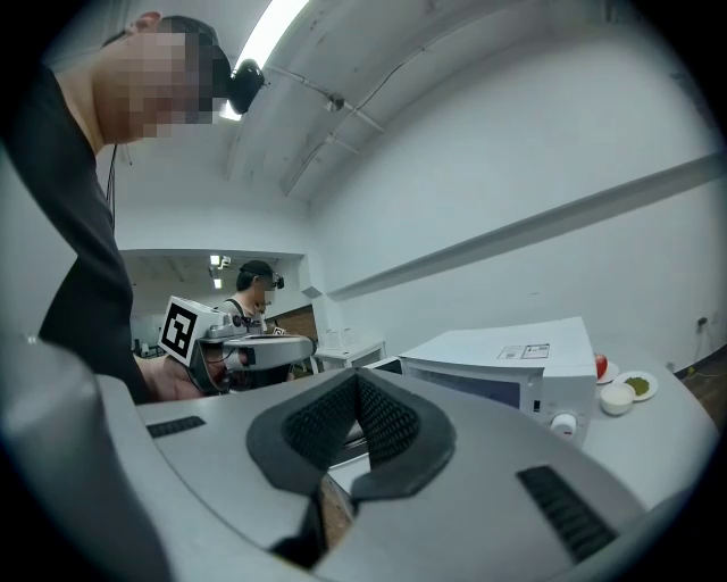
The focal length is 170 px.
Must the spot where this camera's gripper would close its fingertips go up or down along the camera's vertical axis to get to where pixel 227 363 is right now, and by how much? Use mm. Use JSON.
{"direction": "down", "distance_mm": 40}

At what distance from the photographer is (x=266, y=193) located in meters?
2.347

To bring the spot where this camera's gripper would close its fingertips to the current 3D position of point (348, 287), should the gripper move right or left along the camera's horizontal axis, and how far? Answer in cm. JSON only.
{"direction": "left", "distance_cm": 17.4}

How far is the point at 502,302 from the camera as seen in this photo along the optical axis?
1118 millimetres

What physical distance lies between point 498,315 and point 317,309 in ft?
8.401

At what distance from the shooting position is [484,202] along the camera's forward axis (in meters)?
1.047

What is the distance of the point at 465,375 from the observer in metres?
0.302

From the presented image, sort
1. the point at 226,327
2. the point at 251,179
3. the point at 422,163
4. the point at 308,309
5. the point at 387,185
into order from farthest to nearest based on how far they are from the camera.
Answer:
the point at 308,309 → the point at 251,179 → the point at 387,185 → the point at 422,163 → the point at 226,327

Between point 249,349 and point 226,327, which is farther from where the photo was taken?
point 226,327

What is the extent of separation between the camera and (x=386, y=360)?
45.2 cm

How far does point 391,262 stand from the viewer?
172.6cm

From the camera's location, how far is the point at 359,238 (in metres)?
2.033

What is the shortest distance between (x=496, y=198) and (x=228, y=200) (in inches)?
121.77

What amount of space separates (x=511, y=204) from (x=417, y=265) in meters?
0.971

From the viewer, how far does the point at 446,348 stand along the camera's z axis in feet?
1.419

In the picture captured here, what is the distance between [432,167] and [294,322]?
3985mm

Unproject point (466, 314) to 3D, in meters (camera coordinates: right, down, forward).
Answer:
(0.905, 0.242, 1.335)

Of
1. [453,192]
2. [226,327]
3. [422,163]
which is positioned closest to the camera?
[226,327]

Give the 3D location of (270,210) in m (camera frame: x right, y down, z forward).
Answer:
(-1.422, -1.187, 2.393)

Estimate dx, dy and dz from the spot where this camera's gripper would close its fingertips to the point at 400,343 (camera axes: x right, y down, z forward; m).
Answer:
(0.451, 0.602, 1.761)

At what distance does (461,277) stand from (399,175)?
118.1cm

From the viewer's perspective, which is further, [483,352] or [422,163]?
[422,163]

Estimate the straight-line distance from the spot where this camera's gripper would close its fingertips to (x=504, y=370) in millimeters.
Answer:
303

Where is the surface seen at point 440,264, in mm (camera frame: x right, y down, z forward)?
(723, -202, 1484)

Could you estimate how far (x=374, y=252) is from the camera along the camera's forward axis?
1886 millimetres

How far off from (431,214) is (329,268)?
162.2 centimetres

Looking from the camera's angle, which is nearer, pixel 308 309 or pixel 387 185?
pixel 387 185
